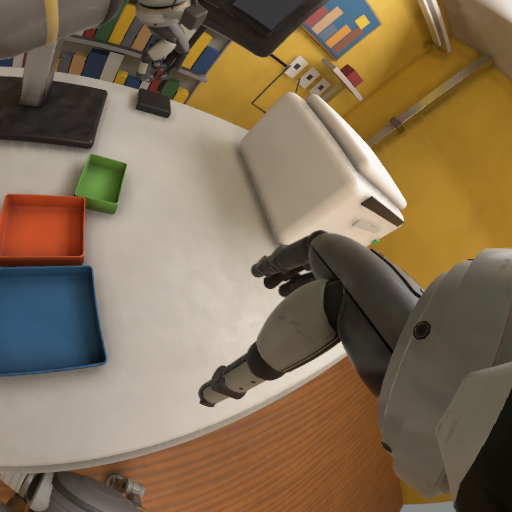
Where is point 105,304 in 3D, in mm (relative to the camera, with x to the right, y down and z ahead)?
(-242, 78, 327)

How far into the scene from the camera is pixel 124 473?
59.2cm

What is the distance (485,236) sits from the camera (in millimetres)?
1385

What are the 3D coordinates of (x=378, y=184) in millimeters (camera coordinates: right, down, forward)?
(360, -210, 618)

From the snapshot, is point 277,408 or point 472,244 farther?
point 472,244

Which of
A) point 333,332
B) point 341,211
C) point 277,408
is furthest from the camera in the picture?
point 277,408

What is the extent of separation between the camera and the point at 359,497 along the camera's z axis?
1.169 metres

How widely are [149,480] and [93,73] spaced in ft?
7.509

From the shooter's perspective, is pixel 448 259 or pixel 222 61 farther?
pixel 448 259

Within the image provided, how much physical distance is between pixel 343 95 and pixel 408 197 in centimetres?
133.5

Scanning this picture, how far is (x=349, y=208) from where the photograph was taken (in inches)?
23.33

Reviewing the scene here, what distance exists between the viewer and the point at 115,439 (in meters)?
0.231

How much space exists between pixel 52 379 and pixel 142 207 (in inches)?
14.54

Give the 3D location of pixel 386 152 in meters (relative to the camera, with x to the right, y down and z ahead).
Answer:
(1.366, -1.083, 2.080)

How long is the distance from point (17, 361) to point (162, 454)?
3.049 ft

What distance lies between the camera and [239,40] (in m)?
0.347

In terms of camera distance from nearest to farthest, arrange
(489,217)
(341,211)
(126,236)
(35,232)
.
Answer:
(35,232) → (126,236) → (341,211) → (489,217)

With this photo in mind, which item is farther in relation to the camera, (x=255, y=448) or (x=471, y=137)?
(x=471, y=137)

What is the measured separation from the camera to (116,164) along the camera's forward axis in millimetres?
425

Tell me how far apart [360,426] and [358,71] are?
3478mm

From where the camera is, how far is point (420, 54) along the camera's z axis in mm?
1557

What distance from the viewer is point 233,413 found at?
0.374 metres

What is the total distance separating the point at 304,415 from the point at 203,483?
2.693 feet
